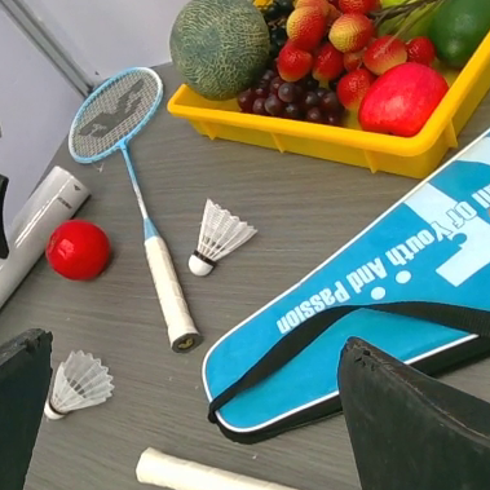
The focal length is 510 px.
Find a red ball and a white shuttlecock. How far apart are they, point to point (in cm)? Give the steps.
Red ball: at (76, 252), depth ≈ 61.9 cm
White shuttlecock: at (223, 232), depth ≈ 52.5 cm
Difference in the image plane ≈ 17.5 cm
Depth difference = 61.9 - 52.5 = 9.4 cm
Straight-line distance = √(difference in the image plane² + depth difference²) = √(17.5² + 9.4²) = 19.9 cm
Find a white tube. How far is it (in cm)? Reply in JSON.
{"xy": [57, 199], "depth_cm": 72.9}
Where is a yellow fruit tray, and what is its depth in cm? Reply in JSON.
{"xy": [415, 155], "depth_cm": 44.6}
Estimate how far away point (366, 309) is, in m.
0.418
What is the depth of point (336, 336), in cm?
42.1
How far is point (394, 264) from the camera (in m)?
0.427
